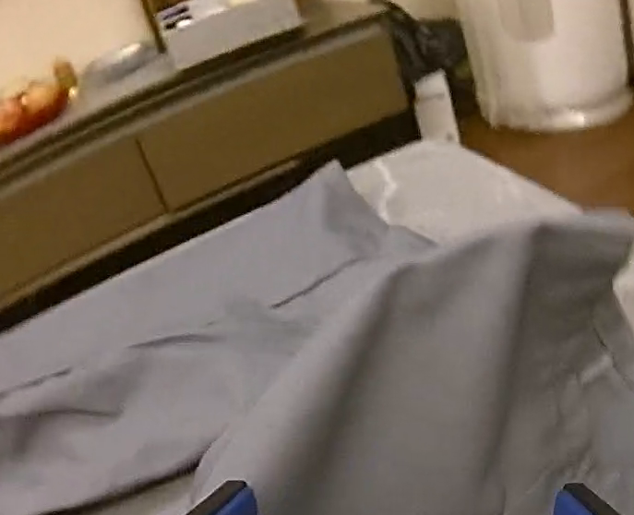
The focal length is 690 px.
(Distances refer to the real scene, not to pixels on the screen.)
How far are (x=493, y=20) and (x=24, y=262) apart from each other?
3.987 ft

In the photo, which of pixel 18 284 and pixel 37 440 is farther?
pixel 18 284

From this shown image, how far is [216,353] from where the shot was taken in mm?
412

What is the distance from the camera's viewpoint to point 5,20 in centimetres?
154.6

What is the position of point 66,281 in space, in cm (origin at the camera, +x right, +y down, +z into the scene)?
(-55.9, 3.9, 147.4)

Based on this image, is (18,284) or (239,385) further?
(18,284)

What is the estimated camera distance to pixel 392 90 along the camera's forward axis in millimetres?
1510

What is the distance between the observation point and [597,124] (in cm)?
163.5

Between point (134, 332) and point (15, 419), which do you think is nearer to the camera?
point (15, 419)

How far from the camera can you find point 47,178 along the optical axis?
1348 millimetres

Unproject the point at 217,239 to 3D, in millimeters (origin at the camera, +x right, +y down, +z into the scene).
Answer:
(-82, -16, 568)

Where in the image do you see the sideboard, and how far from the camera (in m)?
[68, 211], 1.390 m

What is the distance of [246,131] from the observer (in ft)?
4.738

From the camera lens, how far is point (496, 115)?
1738 mm

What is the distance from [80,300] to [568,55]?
1390 mm

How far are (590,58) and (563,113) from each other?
0.160 meters

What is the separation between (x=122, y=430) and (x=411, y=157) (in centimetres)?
33.3

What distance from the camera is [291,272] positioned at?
47.8 cm
